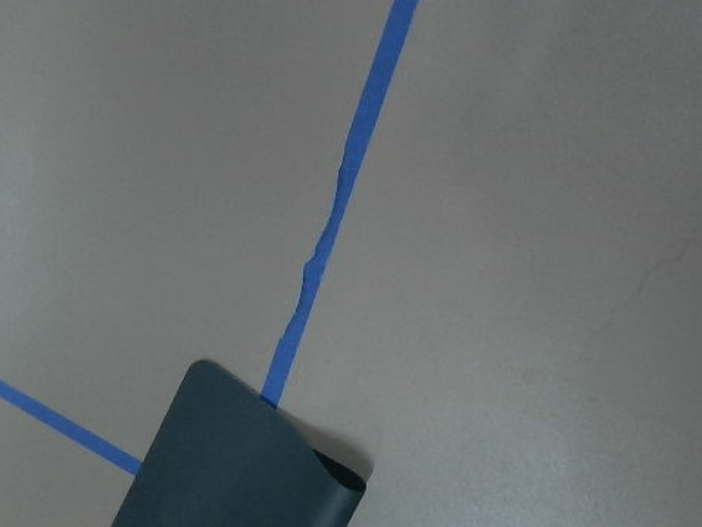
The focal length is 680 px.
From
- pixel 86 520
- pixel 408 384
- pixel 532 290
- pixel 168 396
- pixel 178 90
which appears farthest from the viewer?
pixel 86 520

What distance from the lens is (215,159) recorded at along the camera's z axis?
0.32 meters

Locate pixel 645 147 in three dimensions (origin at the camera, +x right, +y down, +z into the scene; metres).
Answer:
(0.109, -0.043, 0.248)

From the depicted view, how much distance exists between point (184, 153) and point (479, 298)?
15.2 cm

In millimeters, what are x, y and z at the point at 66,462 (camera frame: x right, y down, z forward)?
(-155, 109, 378)

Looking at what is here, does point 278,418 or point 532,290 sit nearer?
point 532,290

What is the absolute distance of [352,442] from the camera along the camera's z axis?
0.31m

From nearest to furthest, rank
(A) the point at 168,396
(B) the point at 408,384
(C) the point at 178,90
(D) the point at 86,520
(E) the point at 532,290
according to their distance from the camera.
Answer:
1. (E) the point at 532,290
2. (B) the point at 408,384
3. (C) the point at 178,90
4. (A) the point at 168,396
5. (D) the point at 86,520

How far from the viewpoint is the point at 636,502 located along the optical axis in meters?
0.27

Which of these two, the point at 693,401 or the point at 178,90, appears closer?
the point at 693,401

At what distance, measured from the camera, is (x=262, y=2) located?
298mm

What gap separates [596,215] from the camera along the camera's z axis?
0.845 feet

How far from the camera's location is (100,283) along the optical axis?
0.35 m

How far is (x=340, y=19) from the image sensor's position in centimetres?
28.6

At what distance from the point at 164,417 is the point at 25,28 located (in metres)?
0.20

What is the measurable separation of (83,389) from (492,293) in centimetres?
22.5

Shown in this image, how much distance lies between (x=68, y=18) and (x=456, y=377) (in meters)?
0.25

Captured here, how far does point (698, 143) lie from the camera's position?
9.49 inches

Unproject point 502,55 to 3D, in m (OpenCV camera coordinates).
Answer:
(0.059, -0.081, 0.263)

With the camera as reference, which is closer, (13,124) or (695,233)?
(695,233)

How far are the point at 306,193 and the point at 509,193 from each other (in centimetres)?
8.9

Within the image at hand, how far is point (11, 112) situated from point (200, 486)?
0.21 meters

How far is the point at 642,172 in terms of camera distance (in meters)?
0.25
